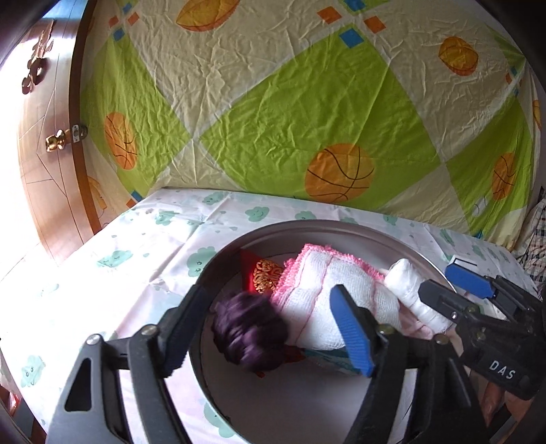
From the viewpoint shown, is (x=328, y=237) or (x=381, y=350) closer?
(x=381, y=350)

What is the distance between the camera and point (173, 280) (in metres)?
0.243

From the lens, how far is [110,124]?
383 mm

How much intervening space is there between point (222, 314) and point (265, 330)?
30 millimetres

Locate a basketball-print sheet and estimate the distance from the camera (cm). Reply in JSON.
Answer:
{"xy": [307, 102], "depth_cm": 32.4}

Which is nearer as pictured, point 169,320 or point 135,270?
point 169,320

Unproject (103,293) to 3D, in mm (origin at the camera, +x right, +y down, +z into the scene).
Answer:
(-214, 79, 202)

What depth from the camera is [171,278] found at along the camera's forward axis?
245 millimetres

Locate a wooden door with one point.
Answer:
(41, 144)

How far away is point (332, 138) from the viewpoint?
354 mm

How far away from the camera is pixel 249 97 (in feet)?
1.097

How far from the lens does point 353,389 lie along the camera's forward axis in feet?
0.436

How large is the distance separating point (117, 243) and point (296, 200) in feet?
1.217

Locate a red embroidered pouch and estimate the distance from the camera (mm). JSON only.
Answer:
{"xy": [263, 277], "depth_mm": 190}

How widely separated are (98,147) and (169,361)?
2.274ft

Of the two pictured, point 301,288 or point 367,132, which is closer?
point 301,288

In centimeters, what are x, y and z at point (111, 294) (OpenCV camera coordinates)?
(-20.0, 7.8, 20.5)

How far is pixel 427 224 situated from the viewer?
0.418 metres

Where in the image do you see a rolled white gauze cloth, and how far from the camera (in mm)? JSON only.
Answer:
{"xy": [416, 297], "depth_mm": 139}

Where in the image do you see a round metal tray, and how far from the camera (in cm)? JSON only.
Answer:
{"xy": [307, 229], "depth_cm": 26.0}

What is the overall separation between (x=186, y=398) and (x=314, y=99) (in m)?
0.456

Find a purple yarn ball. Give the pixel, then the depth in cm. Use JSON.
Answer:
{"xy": [249, 335], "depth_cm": 11.2}

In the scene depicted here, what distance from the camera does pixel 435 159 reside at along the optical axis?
327mm
